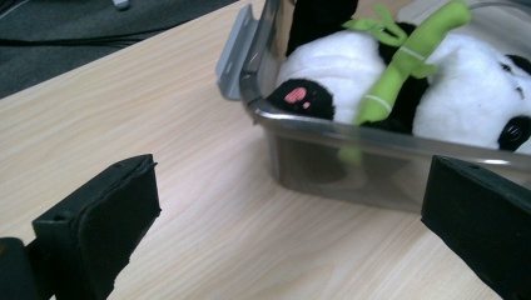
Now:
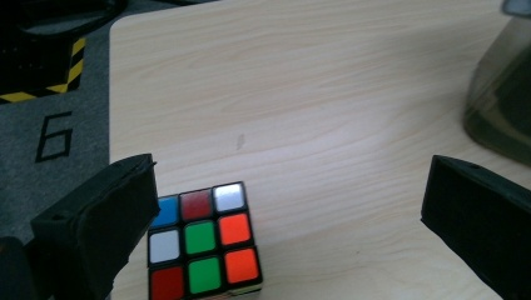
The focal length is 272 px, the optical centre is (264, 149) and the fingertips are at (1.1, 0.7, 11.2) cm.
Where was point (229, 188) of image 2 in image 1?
out of view
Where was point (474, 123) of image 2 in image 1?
[277, 166]
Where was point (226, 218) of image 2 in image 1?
out of view
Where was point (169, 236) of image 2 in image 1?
out of view
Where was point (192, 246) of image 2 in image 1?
out of view
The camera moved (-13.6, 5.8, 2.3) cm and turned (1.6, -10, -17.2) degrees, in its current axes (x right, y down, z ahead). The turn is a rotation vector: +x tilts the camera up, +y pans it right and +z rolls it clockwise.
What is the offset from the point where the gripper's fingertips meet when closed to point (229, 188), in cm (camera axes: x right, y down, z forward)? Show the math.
Same point in image 1: out of view, so can't triangulate
Estimated depth ≈ 15.4 cm
Right of the camera = (x − centre x) × depth ÷ focal length = (229 − 264) × 15.4 ÷ 272 = -2.0 cm
Down from the camera = (y − centre y) × depth ÷ focal length = (188 − 149) × 15.4 ÷ 272 = 2.2 cm
Offset = (right, down, depth) − fingertips = (-2.0, 2.2, 15.4) − (1.1, 0.7, 11.2) = (-3.1, 1.5, 4.2) cm
Between the fingers? no
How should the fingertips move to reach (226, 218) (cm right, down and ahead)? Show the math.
Same point in image 1: out of view, so can't triangulate
Estimated depth ≈ 14.6 cm
Right of the camera = (x − centre x) × depth ÷ focal length = (226 − 264) × 14.6 ÷ 272 = -2.0 cm
Down from the camera = (y − centre y) × depth ÷ focal length = (218 − 149) × 14.6 ÷ 272 = 3.7 cm
Offset = (right, down, depth) − fingertips = (-2.0, 3.7, 14.6) − (1.1, 0.7, 11.2) = (-3.1, 3.0, 3.4) cm
Between the fingers? no
